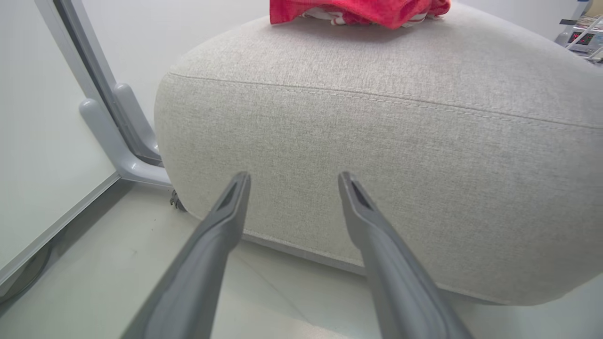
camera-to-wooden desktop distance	no wooden desktop visible
depth of the surface at (342,42)	10 in
pixel of the grey metal frame leg	(118,141)
viewer distance to the surface at (146,82)	22 in
